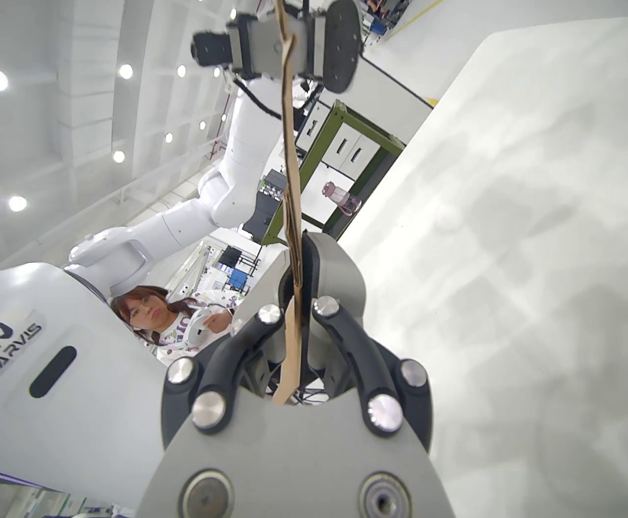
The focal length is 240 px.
### What is the depth separation between pixel [374, 330] and pixel [155, 231], the farther of the two?
~10.9 cm

### what depth is pixel [543, 292] at
~17.8 cm

### What's the range from the camera to pixel [401, 450]?
~4.8 cm

### Estimate how far from the lens pixel [541, 289] is.
~18.1 cm

### distance camera pixel [174, 52]
~421.1 cm

### How far from the camera would you say pixel [126, 35] is?
~352.8 cm

### What's the length of the vector from pixel [174, 52] to pixel [155, 231]?
~563.3 cm

### Pixel [374, 330] from pixel [541, 289], distance?
~23.5 cm

